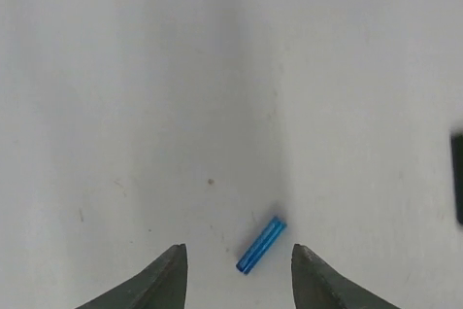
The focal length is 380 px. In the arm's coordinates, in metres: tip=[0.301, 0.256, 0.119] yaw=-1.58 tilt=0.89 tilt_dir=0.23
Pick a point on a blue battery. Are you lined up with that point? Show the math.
Blue battery: pixel (264, 241)
Going straight down, the gripper lands at: (284, 233)
Error right in the image: about -0.012 m
Error up in the image: about -0.005 m
Image right, in the arm's axes = (cos(yaw), sin(yaw)) = (cos(-1.58), sin(-1.58)) = (-0.009, -1.000)
Image up, in the arm's axes = (-sin(yaw), cos(yaw)) = (1.000, -0.009)
Move = error right * image right + error up * image up = -0.012 * (-0.009, -1.000) + (-0.005) * (1.000, -0.009) = (-0.005, 0.012) m
Target = tip + move = (0.301, 0.256) + (-0.005, 0.012) = (0.296, 0.268) m
Length of the move = sqrt((-0.005)^2 + 0.012^2) = 0.013 m
Lined up (within 0.02 m)? 0.013 < 0.02, so yes
